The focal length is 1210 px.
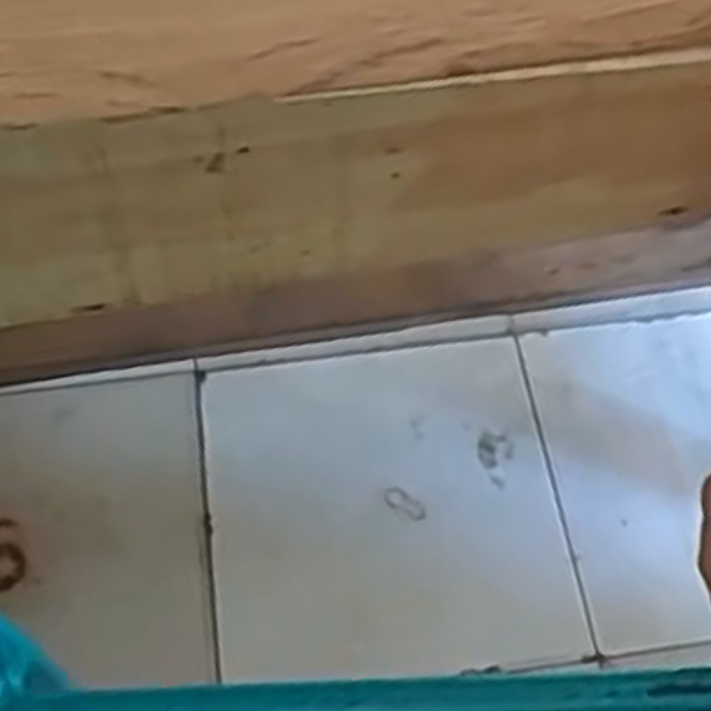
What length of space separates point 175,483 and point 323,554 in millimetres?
139

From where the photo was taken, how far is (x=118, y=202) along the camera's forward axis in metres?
0.447

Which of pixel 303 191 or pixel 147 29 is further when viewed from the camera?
pixel 303 191

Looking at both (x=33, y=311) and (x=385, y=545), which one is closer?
(x=33, y=311)

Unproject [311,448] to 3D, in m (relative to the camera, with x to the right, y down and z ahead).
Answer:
(-0.038, 0.079, 1.062)

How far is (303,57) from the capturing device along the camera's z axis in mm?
392

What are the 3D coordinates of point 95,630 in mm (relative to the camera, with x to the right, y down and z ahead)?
(-207, 215, 997)

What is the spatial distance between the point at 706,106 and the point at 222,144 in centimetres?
19.1

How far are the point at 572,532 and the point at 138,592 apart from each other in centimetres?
35.9

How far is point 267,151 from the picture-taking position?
436 millimetres

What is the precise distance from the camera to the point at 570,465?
3.514 feet

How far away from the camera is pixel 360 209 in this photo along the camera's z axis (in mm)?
480

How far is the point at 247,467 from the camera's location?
3.428 ft

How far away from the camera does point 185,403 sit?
1.074 meters

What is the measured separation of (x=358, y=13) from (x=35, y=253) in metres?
0.158

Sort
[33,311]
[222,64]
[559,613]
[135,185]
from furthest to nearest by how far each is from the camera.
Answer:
[559,613], [33,311], [135,185], [222,64]

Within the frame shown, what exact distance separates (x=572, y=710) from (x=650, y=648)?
1.574 ft

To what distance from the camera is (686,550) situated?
1.027 m

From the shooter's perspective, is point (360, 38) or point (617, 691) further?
point (617, 691)

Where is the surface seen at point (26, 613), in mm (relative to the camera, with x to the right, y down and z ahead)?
(-262, 203, 999)

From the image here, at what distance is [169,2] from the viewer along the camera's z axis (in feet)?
1.322

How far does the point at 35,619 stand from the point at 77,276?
0.585m

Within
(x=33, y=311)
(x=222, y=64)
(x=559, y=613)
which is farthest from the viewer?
(x=559, y=613)
